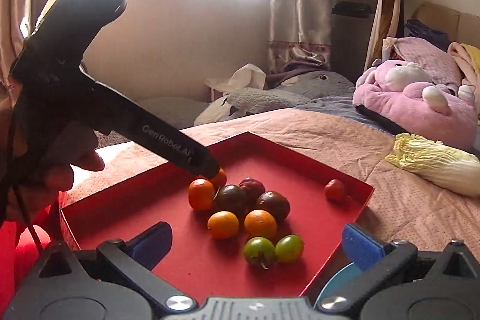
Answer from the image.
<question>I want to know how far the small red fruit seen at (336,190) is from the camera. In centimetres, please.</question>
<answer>About 35.5 centimetres from the camera.</answer>
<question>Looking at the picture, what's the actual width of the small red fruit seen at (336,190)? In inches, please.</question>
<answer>Close to 1.2 inches.</answer>
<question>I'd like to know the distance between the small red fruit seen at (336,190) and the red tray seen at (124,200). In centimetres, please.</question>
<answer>Estimated: 28.5 centimetres.</answer>
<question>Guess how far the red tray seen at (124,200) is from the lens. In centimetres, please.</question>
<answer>Close to 30.5 centimetres.</answer>
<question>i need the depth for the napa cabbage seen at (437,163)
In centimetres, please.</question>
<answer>Somewhere near 39.7 centimetres.</answer>
